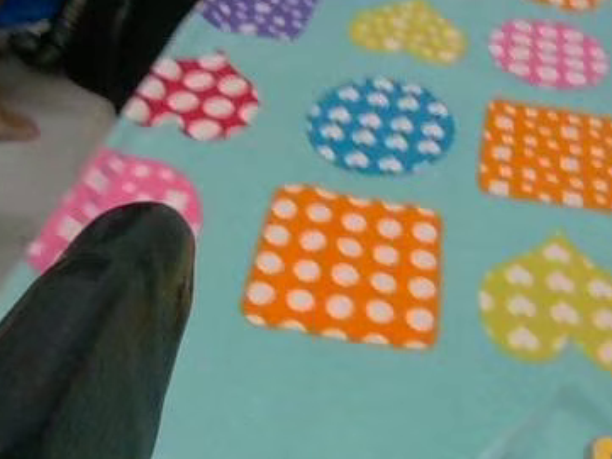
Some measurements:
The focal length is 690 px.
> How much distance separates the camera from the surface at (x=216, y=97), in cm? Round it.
63 cm
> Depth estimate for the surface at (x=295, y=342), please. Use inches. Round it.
18 in
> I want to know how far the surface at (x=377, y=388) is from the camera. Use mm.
430 mm
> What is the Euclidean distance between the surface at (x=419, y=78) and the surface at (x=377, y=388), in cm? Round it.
35 cm
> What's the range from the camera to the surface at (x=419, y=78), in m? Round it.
0.67 m
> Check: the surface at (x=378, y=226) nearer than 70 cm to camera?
yes
